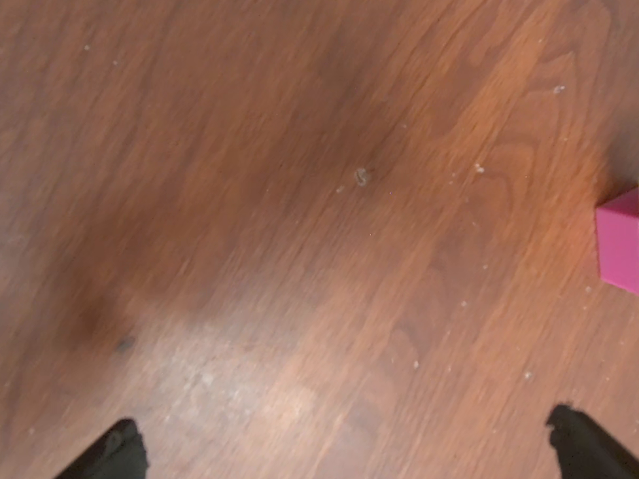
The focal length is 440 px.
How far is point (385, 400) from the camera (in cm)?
15.4
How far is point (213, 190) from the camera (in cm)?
11.9
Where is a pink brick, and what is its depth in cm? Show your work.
Location: (619, 223)
Edge pixels: (617, 197), (622, 288)
Size in the image = sqrt((622 - 617)**2 + (288 - 197)**2) = 91 px
Actual size ~ 3.6 cm
Distance from the camera = focal length * actual size / size in the image = 440 * 3.6 / 91 = 17.4 cm
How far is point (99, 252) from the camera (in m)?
0.11
